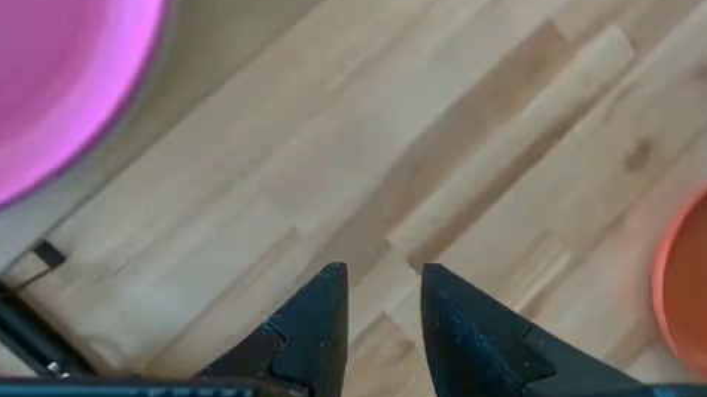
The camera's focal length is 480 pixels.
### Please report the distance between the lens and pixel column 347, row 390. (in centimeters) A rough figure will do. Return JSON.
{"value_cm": 39}

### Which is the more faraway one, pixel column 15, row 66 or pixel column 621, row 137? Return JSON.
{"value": "pixel column 621, row 137"}

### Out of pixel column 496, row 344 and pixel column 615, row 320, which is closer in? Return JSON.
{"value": "pixel column 496, row 344"}

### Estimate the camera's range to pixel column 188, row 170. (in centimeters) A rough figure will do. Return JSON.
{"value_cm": 35}

